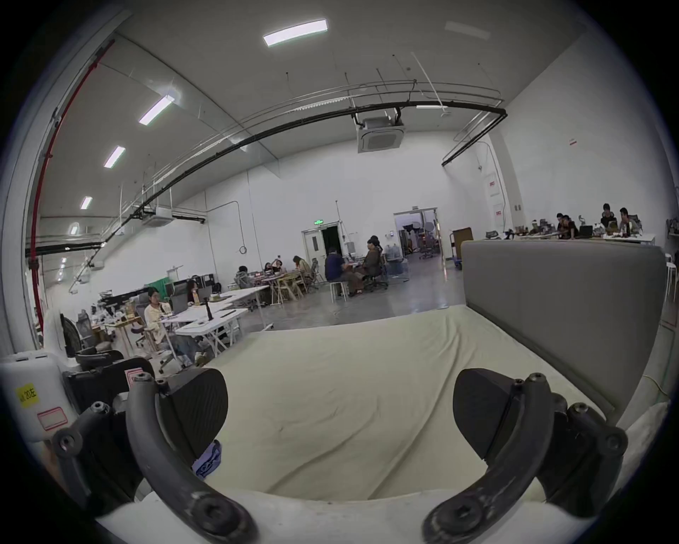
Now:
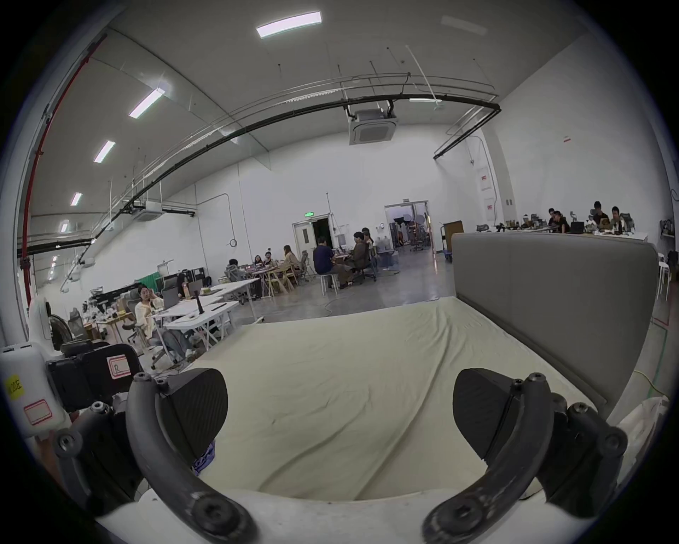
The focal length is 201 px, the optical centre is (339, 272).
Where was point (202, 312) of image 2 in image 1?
[211, 319]
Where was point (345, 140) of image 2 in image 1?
[353, 147]
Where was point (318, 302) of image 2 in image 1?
[328, 310]
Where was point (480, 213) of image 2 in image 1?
[489, 219]
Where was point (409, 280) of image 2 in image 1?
[418, 288]
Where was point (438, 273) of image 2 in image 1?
[448, 280]
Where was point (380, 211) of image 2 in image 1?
[389, 219]
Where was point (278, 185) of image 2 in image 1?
[288, 193]
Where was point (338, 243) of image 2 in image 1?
[348, 250]
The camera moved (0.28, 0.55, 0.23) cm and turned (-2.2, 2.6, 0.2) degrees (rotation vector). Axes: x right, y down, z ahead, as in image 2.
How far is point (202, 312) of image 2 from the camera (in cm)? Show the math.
Same point in image 1: (211, 319)
Lens distortion: too large to triangulate
Estimated depth ≈ 144.0 cm
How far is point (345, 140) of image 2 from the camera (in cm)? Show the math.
Same point in image 1: (353, 147)
Lens distortion: too large to triangulate
Estimated depth ≈ 658.9 cm
